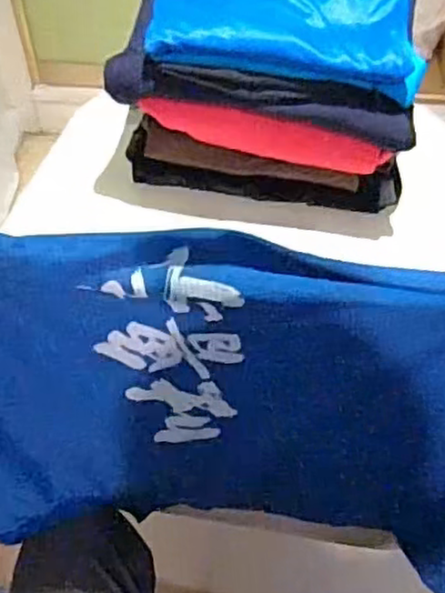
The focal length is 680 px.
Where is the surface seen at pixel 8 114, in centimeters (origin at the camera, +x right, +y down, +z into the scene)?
(-52.6, -45.0, 165.4)

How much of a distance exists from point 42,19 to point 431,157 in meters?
1.109

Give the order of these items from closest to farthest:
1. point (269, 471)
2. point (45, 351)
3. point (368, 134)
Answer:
1. point (45, 351)
2. point (269, 471)
3. point (368, 134)

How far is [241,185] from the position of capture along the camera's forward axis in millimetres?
807

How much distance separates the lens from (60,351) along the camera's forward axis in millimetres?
505

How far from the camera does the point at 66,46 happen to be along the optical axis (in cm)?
163.2

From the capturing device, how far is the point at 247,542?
3.478ft

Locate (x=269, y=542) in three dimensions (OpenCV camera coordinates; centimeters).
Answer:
(7.2, 37.7, 106.6)

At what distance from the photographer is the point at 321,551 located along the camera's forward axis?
1.070m

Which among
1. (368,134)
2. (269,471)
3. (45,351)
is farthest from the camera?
(368,134)

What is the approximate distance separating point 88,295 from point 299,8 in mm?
396

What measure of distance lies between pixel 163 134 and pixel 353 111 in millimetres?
215

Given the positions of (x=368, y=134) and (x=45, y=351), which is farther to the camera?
(x=368, y=134)

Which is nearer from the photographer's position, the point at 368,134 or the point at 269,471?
the point at 269,471

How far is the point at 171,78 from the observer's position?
0.678 metres

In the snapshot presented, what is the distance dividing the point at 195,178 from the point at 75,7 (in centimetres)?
99.0

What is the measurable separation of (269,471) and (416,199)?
37.7cm

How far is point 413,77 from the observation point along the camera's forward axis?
0.662m

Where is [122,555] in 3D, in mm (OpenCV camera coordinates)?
(-97, 248, 665)

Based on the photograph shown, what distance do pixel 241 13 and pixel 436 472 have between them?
1.544 ft

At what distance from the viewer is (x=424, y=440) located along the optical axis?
557 mm

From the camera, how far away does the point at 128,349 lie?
504 mm
